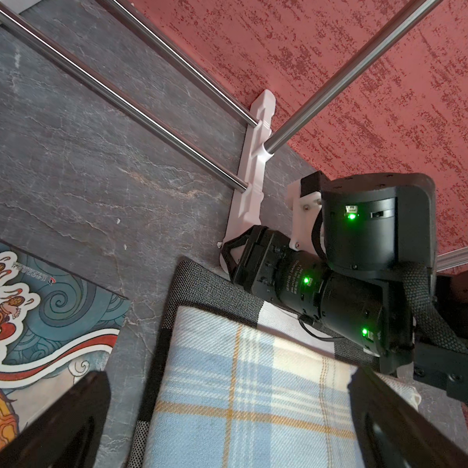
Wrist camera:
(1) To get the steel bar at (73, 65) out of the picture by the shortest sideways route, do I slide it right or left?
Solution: Left
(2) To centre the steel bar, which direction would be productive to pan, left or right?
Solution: Left
